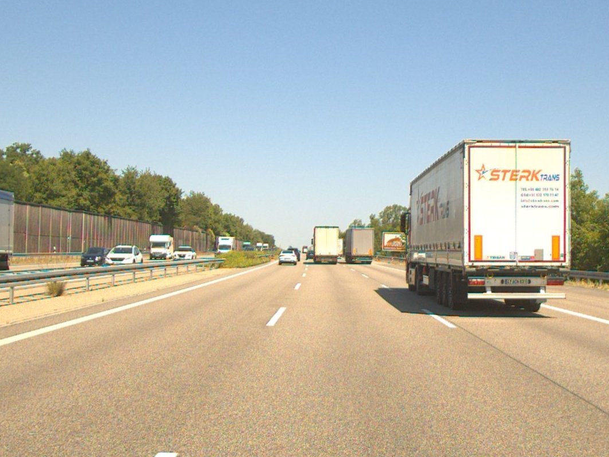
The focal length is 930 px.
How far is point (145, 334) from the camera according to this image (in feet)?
54.9

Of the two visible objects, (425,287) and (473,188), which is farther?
(425,287)

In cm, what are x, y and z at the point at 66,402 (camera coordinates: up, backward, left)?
(-164, -927, 234)

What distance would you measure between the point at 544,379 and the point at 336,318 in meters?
10.4

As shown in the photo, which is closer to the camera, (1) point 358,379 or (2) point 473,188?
(1) point 358,379

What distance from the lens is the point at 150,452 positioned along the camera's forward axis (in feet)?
22.9

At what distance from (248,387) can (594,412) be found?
3.75 metres

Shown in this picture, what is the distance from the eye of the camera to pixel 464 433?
7.77m

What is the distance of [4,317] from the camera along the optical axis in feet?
65.9

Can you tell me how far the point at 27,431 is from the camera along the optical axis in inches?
308

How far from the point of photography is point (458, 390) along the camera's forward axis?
401 inches

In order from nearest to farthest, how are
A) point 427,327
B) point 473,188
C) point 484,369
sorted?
point 484,369 < point 427,327 < point 473,188

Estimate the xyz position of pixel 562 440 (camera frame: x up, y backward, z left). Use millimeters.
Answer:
(-1655, -7469, -2117)

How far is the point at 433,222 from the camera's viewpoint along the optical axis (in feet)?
93.6

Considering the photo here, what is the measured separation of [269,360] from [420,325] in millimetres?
6935

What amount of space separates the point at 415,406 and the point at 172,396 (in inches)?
101

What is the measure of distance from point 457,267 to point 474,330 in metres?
5.79

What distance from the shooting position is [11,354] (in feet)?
43.6

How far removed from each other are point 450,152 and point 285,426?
17.4 meters

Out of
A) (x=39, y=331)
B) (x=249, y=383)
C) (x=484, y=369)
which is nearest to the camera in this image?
(x=249, y=383)

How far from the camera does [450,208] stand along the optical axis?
81.2 ft

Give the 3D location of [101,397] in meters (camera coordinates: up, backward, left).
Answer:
(-1.64, -9.55, 2.06)

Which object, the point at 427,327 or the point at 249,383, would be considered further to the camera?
the point at 427,327
